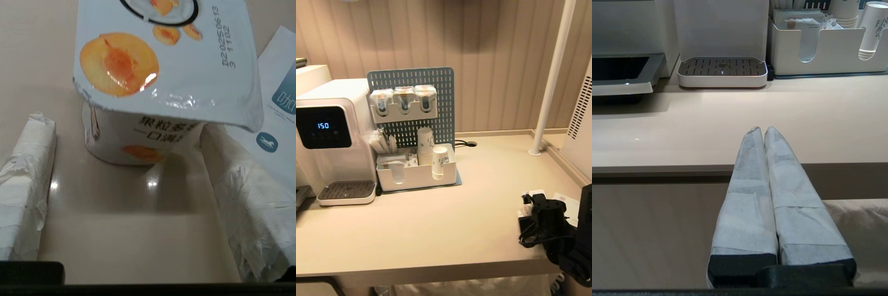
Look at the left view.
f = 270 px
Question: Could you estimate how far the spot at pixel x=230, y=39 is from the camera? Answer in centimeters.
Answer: 8.4 centimeters

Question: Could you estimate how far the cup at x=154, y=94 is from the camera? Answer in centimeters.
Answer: 7.0 centimeters

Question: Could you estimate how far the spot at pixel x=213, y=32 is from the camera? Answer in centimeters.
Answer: 8.3 centimeters

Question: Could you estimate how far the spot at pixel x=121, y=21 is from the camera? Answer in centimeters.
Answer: 7.4 centimeters

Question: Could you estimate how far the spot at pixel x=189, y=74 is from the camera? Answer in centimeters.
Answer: 7.5 centimeters

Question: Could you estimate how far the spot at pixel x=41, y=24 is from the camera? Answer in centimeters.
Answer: 13.8 centimeters

